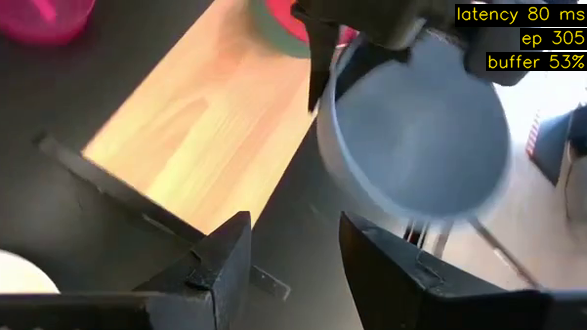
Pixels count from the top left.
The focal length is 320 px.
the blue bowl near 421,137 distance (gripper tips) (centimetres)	21.2
